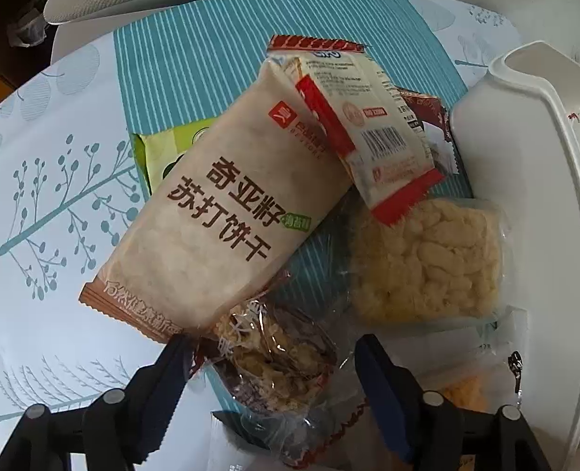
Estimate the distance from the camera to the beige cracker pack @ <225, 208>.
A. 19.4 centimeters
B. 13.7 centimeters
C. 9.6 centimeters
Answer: C.
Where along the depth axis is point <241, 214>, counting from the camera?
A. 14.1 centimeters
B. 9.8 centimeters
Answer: B.
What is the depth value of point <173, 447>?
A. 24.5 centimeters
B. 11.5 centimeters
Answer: B.
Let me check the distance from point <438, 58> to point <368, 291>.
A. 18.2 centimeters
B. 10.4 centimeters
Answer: A.
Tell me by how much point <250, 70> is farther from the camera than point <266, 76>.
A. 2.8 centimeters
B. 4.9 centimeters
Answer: B.
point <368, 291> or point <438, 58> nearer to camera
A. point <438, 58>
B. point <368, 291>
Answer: B.
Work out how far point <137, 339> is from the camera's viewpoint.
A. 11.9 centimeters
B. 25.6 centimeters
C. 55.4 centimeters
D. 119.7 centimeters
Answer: A.
